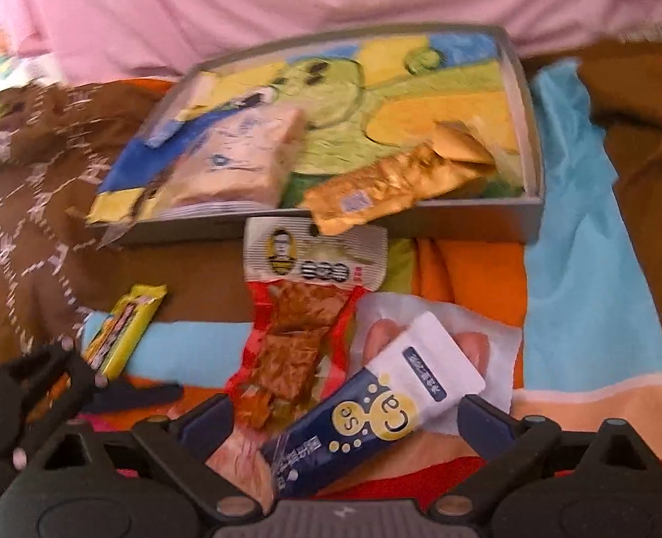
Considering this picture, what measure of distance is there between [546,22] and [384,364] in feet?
1.118

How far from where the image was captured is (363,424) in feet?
0.501

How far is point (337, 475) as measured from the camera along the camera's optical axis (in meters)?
0.153

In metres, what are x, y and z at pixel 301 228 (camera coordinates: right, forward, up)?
(-0.016, 0.198, 0.022)

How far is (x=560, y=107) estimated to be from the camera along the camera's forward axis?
20.0 cm

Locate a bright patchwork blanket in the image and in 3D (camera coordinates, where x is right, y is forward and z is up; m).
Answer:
[588,270], at (0.135, 0.163, 0.003)

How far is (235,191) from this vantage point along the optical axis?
0.222 meters

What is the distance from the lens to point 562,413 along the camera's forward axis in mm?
133

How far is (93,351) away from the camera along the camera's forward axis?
0.233m

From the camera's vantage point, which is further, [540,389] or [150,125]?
[150,125]

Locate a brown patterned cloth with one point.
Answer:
[6,201]

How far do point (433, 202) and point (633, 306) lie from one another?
0.370 ft

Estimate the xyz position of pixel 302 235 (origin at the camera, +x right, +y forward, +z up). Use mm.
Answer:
(-15, 198, 18)

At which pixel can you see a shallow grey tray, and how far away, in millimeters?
(530, 181), 177 millimeters

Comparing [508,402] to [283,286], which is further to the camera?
[283,286]

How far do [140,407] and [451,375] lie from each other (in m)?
0.148

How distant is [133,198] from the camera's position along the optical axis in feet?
0.986

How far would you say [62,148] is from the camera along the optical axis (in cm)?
30.4

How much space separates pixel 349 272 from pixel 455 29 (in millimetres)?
275

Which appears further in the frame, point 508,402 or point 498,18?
point 498,18
